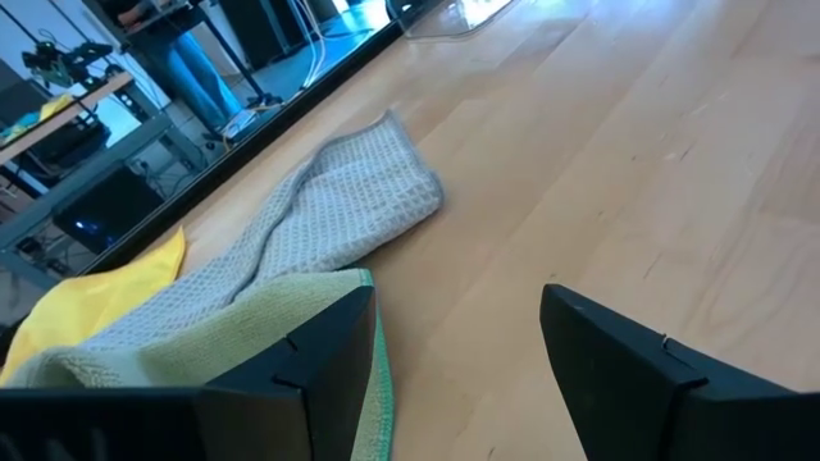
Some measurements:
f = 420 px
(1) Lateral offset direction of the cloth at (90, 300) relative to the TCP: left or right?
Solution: Left
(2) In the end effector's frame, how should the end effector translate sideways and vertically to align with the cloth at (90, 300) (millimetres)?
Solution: 317 millimetres left, then 136 millimetres down
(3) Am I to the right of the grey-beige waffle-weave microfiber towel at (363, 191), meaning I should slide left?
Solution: Yes
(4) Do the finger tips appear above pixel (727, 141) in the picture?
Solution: No
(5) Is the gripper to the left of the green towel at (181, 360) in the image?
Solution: No
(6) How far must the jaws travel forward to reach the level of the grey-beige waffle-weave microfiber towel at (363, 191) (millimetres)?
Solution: 232 millimetres
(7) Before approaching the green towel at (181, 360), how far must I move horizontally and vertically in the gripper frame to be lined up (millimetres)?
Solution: 144 millimetres left, then 94 millimetres down
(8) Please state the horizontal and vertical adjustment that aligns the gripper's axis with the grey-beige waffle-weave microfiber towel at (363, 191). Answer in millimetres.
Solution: 52 millimetres left, then 27 millimetres down
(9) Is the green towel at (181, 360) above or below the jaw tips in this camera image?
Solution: Below
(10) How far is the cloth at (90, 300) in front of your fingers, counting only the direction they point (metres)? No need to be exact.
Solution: 0.25 metres
